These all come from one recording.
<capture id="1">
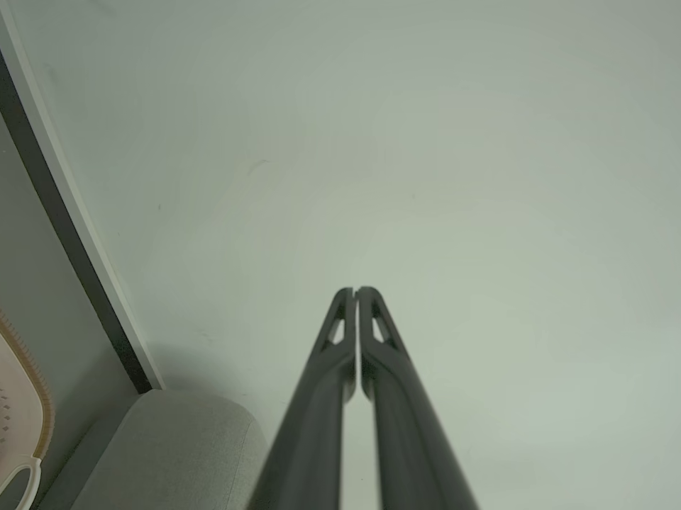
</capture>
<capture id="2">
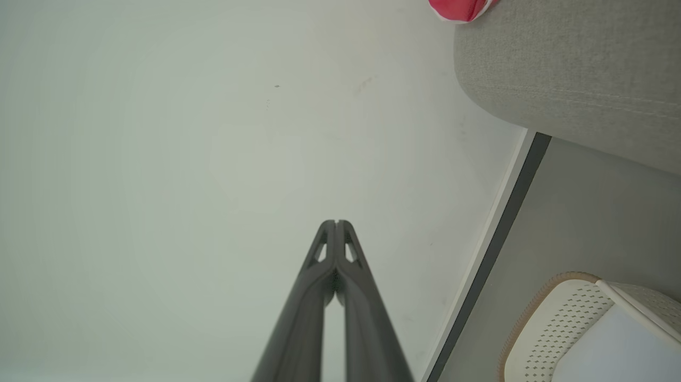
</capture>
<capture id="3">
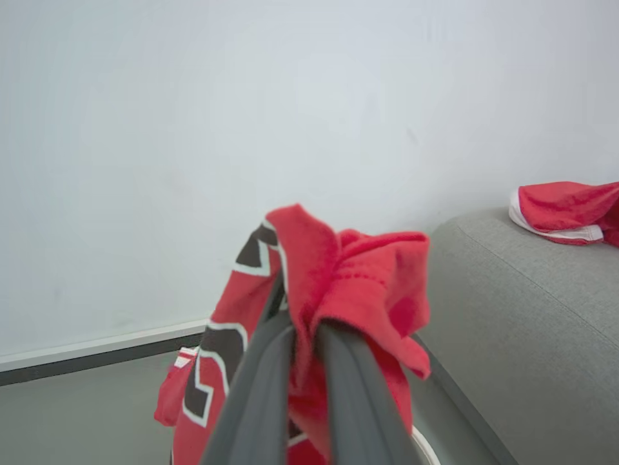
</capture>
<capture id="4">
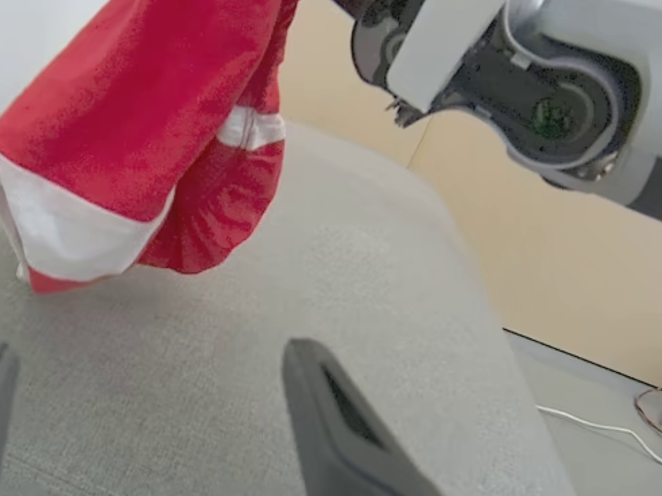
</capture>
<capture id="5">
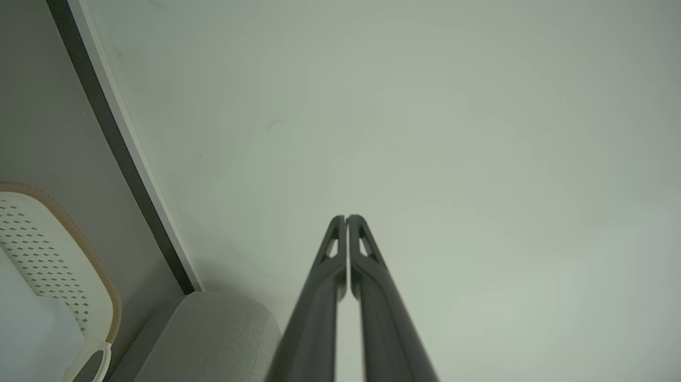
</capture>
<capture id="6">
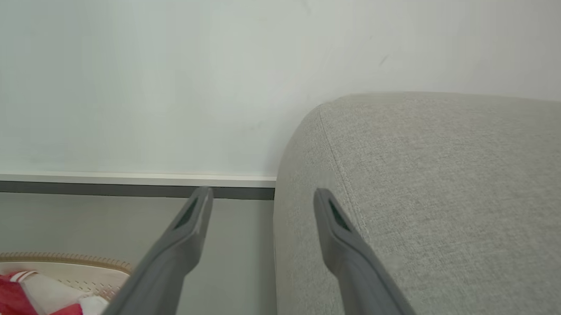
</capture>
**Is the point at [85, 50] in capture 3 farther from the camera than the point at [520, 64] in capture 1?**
No

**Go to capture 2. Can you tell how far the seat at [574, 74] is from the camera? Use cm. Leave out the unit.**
17.9

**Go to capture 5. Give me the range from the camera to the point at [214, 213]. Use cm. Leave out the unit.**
66.5

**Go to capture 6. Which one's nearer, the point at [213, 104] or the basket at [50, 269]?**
basket at [50, 269]

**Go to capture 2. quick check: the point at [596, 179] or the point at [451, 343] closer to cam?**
point at [596, 179]

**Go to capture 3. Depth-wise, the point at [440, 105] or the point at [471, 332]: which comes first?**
point at [471, 332]

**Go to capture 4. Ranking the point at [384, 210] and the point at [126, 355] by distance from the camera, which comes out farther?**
point at [384, 210]

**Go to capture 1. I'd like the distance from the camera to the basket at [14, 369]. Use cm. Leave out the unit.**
38.9

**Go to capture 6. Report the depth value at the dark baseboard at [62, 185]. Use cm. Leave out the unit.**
57.1

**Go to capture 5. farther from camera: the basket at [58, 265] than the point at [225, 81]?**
No

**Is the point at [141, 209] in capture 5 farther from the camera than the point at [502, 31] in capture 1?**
Yes

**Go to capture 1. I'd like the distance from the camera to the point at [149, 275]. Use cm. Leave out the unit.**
65.9

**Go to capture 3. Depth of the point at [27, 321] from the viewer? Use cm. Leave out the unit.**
50.8

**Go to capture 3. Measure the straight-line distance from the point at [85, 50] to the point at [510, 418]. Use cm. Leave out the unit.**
75.4

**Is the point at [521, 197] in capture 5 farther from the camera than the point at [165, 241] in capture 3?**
Yes

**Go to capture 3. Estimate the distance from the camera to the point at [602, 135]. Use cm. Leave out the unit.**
83.4

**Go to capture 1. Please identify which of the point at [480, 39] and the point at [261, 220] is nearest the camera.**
point at [480, 39]

